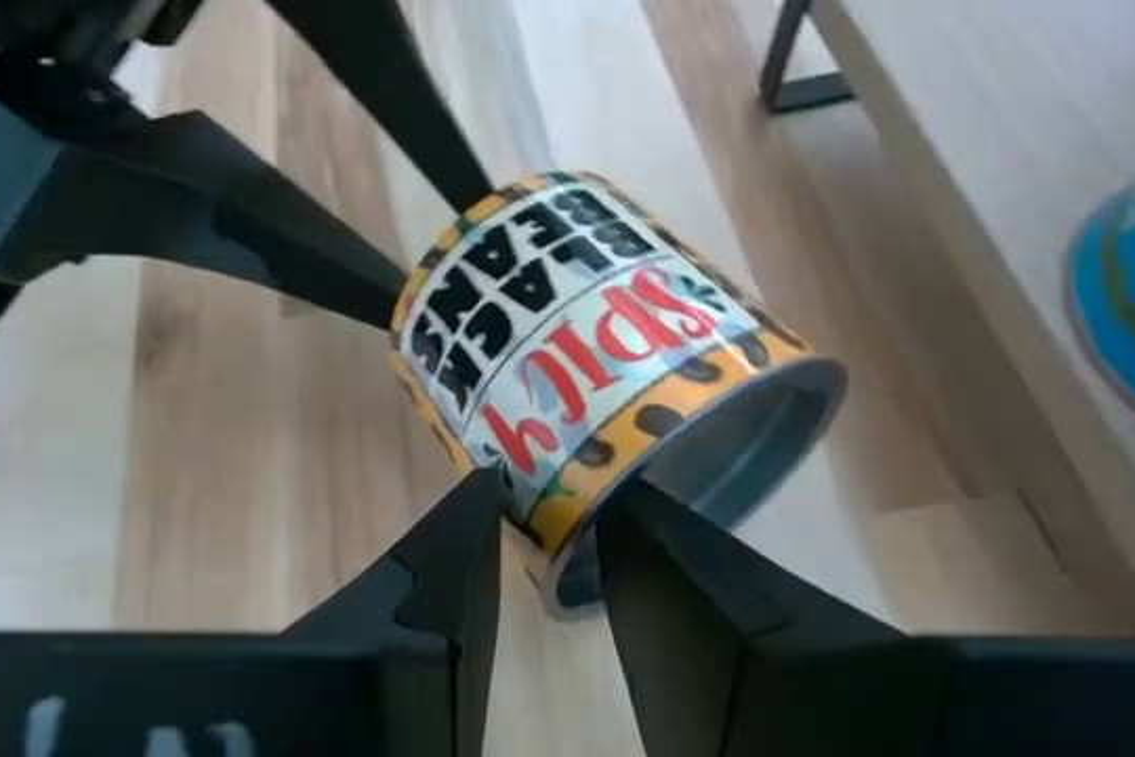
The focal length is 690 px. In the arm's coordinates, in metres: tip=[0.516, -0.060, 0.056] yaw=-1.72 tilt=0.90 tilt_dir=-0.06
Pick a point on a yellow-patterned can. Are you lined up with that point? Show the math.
Yellow-patterned can: at (597, 369)
Where the gripper would land if lowered vertically: (554, 501)
Error right in the image ≈ 0.007 m
Error up in the image ≈ 0.013 m
Image right, in the arm's axes = (cos(yaw), sin(yaw)) = (cos(-1.72), sin(-1.72)) = (-0.149, -0.989)
Image up, in the arm's axes = (-sin(yaw), cos(yaw)) = (0.989, -0.149)
Move = error right * image right + error up * image up = 0.007 * (-0.149, -0.989) + 0.013 * (0.989, -0.149) = (0.012, -0.009) m
New position = tip + move = (0.516, -0.060) + (0.012, -0.009) = (0.528, -0.069) m
Length of the move = sqrt(0.012^2 + (-0.009)^2) = 0.015 m
Lined up (within 0.02 m)? 0.015 < 0.02, so yes
